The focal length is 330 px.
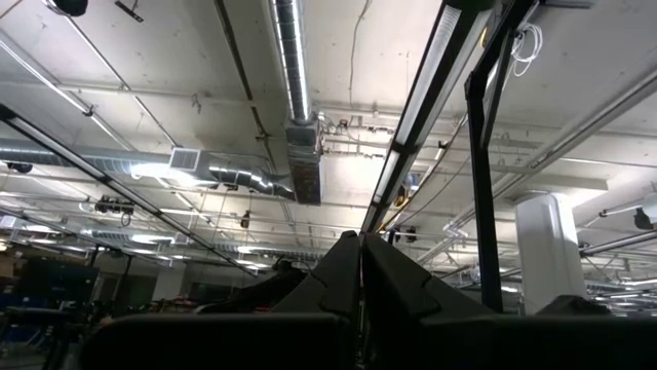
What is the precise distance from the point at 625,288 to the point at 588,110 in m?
3.909

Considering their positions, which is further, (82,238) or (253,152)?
(82,238)

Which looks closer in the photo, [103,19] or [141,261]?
[103,19]

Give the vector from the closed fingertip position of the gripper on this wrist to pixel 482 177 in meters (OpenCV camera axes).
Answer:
(0.393, -0.048, 0.773)

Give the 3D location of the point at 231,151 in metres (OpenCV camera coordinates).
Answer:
(-1.010, -0.369, 3.356)

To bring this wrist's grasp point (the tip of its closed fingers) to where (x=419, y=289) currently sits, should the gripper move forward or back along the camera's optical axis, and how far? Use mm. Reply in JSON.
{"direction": "back", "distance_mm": 42}

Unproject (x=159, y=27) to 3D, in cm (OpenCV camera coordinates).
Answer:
(-109.9, -102.7, 210.5)

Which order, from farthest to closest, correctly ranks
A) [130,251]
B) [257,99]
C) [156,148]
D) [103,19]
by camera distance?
[130,251] → [156,148] → [257,99] → [103,19]

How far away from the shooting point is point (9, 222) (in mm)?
4642

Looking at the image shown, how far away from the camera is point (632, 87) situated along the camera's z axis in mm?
2140

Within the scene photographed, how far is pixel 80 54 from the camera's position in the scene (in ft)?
7.747

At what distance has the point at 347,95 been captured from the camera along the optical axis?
2535mm

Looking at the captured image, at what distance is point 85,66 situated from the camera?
2.451m

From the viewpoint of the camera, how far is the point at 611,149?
9.487ft

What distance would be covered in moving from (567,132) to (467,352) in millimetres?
3201

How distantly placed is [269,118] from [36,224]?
4.307 metres

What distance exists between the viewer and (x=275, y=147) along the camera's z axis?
3.258m

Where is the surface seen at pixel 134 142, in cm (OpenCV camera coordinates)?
(-197.7, -46.1, 332.2)

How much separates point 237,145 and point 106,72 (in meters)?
1.188

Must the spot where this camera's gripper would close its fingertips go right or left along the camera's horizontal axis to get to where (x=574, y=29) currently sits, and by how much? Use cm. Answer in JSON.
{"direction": "right", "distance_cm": 144.0}

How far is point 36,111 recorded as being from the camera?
117.22 inches

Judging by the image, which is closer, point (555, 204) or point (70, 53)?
point (70, 53)

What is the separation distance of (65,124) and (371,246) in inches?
157.75

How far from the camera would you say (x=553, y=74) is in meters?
2.254

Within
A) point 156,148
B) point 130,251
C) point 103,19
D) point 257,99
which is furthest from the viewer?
point 130,251

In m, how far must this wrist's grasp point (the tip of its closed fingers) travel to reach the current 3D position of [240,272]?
5.123

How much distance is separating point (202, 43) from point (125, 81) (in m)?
0.853
